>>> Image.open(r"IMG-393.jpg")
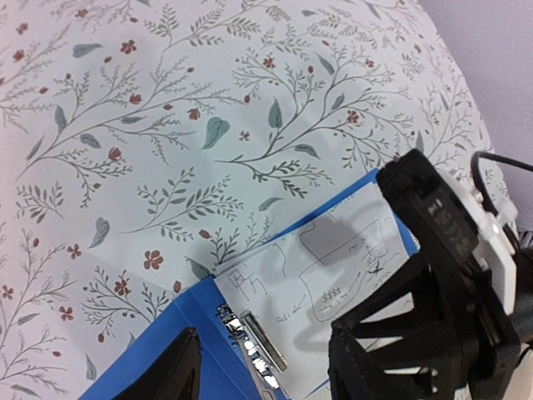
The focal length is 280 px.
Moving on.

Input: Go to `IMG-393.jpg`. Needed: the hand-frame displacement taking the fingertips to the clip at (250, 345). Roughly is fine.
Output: 1 centimetre left, 12 centimetres down, 8 centimetres forward
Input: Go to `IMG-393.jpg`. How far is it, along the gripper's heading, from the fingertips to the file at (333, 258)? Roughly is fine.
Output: 15 centimetres
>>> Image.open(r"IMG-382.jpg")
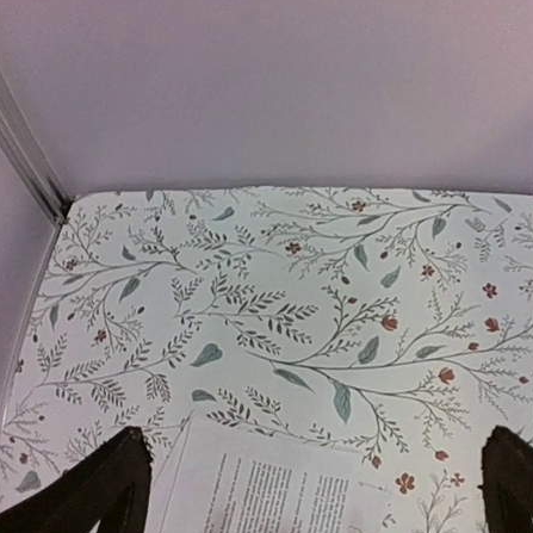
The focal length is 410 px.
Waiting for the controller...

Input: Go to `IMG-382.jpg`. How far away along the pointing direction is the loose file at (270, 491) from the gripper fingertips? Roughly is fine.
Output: 12 centimetres
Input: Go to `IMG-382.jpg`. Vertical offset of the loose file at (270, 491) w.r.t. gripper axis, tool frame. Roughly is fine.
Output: 22 centimetres down
